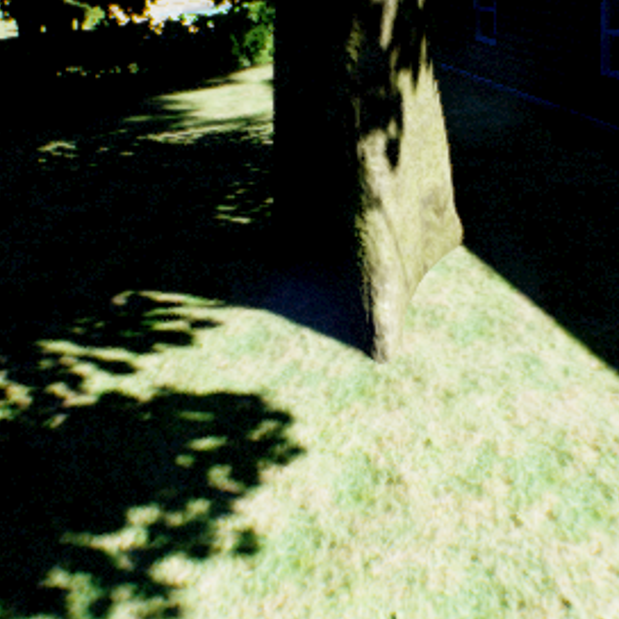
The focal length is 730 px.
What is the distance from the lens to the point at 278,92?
331 inches

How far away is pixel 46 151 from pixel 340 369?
11.2 meters

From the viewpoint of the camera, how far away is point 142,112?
60.3ft

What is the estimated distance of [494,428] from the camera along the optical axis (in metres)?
6.36

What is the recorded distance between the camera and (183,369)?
793 cm

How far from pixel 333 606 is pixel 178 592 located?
1093mm

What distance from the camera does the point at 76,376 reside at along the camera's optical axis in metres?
8.13

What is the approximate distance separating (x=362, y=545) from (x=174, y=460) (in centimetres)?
196

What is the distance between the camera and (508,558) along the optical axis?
5.23m

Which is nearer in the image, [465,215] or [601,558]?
[601,558]

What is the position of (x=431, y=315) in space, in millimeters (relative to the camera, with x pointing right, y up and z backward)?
(1377, -28, -8094)

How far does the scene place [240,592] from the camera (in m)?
5.43

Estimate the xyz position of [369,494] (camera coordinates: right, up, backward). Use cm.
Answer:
(51, -139, -597)

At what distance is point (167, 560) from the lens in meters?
5.79

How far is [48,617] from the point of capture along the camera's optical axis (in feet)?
18.3

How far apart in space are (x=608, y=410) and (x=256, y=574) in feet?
10.4

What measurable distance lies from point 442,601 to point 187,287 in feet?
18.2

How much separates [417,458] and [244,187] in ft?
24.4

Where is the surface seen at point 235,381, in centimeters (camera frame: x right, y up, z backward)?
(-68, -65, -760)
